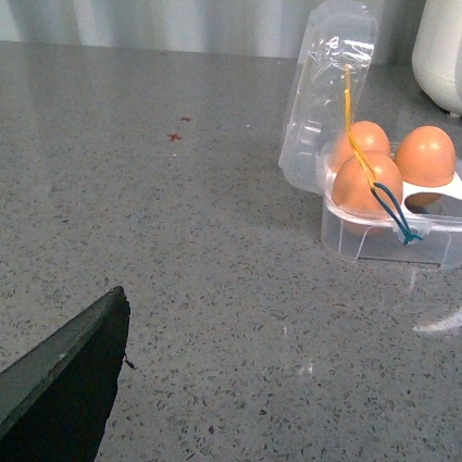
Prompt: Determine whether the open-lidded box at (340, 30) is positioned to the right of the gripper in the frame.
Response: Yes

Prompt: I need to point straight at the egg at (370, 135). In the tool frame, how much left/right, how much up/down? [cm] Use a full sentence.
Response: In the gripper's own frame, pointing the fingers straight at the egg at (370, 135) calls for a shift of 6.1 centimeters right and 3.1 centimeters down.

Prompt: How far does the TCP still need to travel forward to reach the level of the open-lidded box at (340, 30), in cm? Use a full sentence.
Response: The gripper's remaining advance to be level with the open-lidded box at (340, 30) is 17.5 centimeters.

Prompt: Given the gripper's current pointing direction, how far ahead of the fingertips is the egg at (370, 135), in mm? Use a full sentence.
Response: Depth-wise, along the approach, the egg at (370, 135) lies in front of the fingers by 200 millimeters.

